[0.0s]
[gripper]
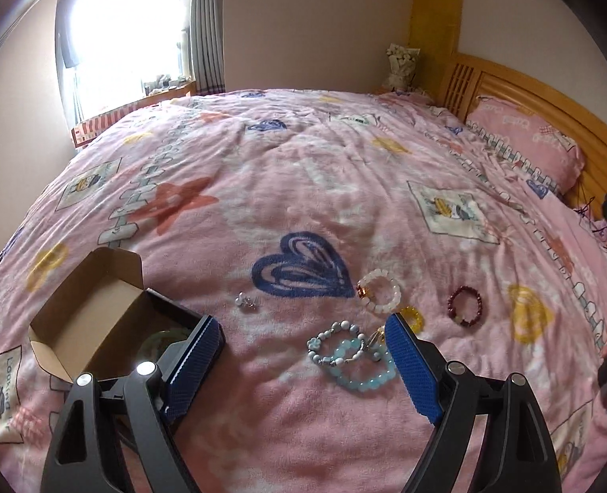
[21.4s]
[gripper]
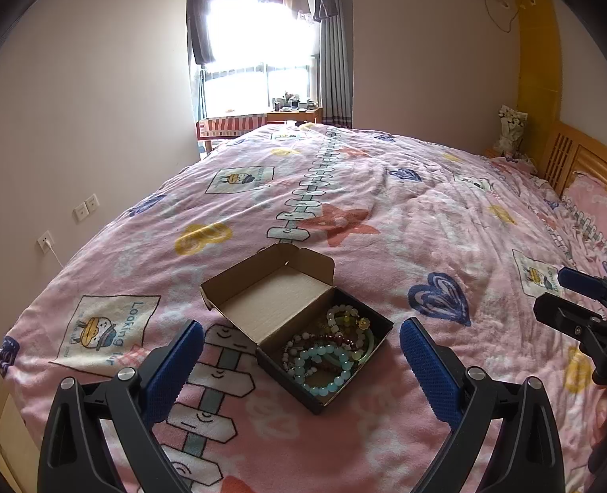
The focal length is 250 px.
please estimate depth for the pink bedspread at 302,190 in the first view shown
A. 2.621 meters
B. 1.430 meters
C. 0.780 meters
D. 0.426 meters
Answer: D
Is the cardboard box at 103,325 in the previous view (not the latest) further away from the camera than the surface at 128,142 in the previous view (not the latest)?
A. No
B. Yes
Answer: A
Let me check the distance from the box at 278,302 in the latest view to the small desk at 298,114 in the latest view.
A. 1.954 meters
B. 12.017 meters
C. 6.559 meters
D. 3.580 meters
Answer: A
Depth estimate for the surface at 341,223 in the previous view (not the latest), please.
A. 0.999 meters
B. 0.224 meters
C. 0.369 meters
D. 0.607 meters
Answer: C
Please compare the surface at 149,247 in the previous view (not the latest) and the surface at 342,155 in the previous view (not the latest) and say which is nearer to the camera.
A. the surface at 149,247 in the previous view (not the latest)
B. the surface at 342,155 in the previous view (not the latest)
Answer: A
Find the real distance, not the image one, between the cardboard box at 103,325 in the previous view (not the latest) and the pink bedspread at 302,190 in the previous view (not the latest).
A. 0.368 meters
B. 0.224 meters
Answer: A
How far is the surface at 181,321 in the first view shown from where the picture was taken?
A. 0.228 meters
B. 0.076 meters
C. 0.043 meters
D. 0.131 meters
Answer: A
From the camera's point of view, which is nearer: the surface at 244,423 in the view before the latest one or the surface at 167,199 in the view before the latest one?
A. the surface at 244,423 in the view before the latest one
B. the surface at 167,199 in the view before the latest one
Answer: A
